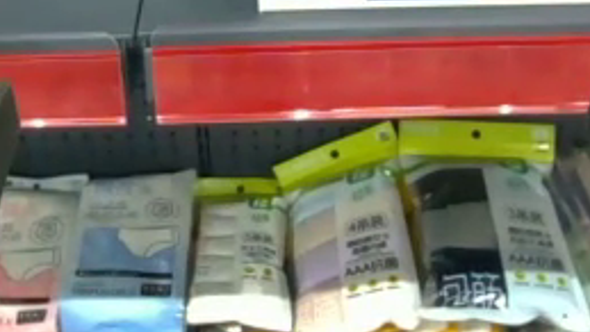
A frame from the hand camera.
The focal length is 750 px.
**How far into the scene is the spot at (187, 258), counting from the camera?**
Maybe 29.7 inches.

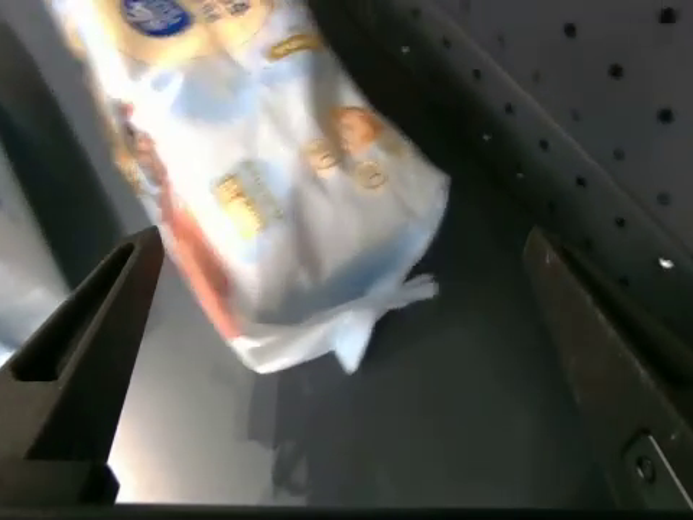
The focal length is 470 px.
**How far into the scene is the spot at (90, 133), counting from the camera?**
Maybe 9.3 inches.

